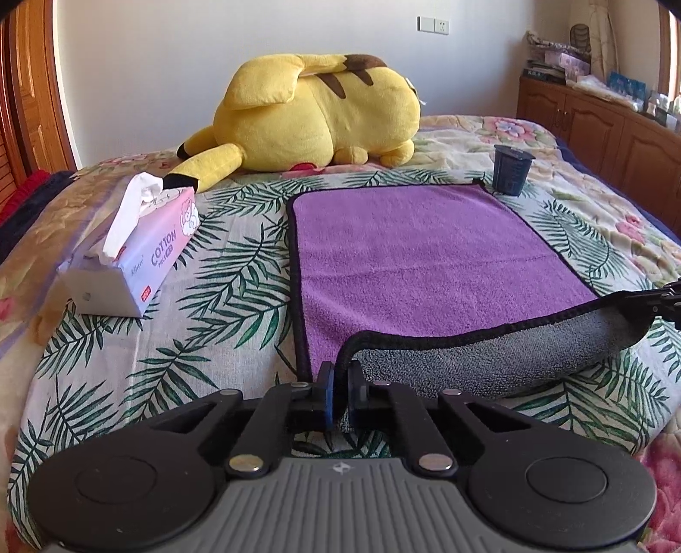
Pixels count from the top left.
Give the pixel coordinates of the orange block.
not visible
Find a dark blue cup. Give the pixel, then the depth in mm.
(511, 168), 394 millimeters
How far is point (96, 136) located from the purple towel at pixel (418, 250) in mm? Digits only.
1730
How far is the yellow plush toy at pixel (314, 112) from me, looking through this camera in mm? Digits only.
486
Can you see the grey underside? (yes/no)
yes
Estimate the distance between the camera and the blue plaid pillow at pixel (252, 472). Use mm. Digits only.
not in frame
Which sits in front relative to the camera, point (468, 355) or point (111, 77)?
point (468, 355)
